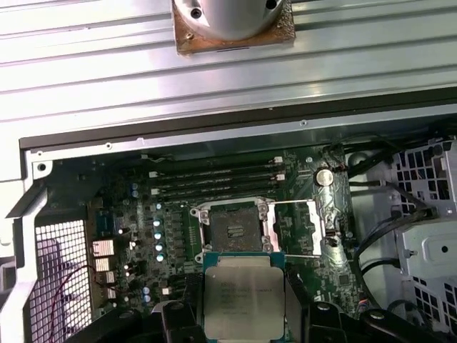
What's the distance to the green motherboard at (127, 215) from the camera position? approximately 0.344 metres
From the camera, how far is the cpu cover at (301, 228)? approximately 0.339 metres
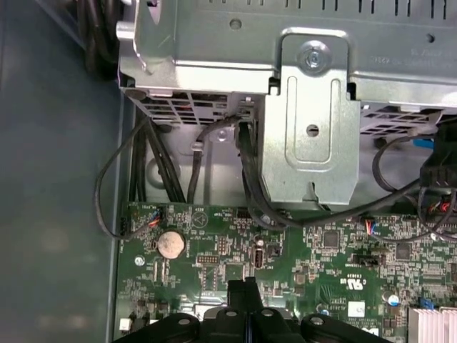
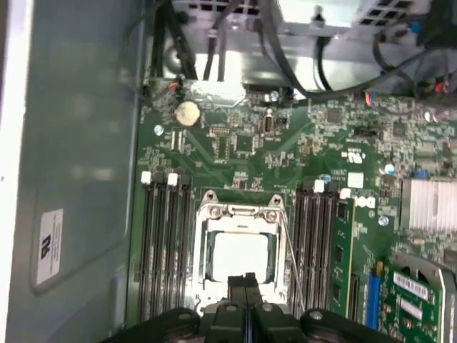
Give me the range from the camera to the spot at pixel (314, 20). approximately 0.159 metres
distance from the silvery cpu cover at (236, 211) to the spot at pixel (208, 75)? approximately 0.122 metres
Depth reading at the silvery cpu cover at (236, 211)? approximately 0.230 metres
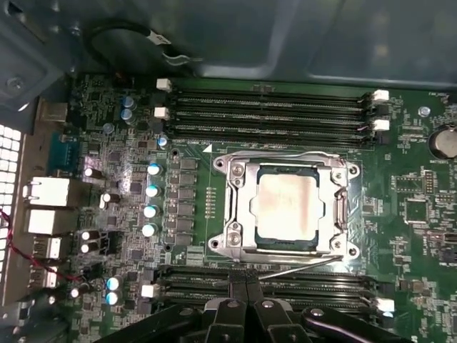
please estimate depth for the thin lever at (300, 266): approximately 0.190 metres
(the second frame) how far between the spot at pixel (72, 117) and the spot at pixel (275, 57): approximately 0.106 metres
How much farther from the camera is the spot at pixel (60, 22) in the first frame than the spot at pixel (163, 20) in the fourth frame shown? 0.229 metres
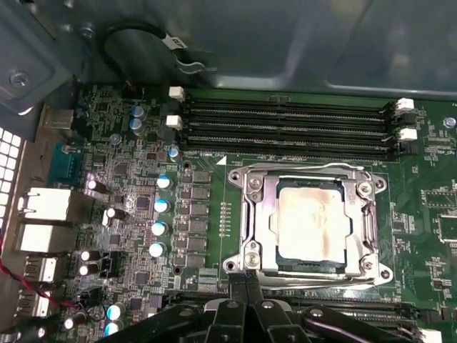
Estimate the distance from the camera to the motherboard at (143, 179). approximately 0.184 metres
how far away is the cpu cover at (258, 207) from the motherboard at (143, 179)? approximately 0.076 metres
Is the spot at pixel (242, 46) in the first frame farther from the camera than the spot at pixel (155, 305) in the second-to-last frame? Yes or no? yes
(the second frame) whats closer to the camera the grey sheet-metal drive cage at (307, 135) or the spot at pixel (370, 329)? the grey sheet-metal drive cage at (307, 135)
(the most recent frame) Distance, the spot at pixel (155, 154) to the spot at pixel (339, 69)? approximately 0.128 metres
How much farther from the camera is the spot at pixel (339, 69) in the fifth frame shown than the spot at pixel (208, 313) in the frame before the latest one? 0.065 metres
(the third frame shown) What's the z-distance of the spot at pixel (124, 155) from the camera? approximately 0.214 metres
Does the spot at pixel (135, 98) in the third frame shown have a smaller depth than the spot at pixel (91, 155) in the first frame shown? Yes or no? no
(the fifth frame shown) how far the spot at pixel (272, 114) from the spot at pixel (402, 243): approximately 0.116 metres
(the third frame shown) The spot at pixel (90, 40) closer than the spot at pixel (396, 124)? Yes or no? yes
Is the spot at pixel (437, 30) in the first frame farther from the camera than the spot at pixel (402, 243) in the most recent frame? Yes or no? yes
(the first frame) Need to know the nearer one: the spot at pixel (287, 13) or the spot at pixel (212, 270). the spot at pixel (212, 270)
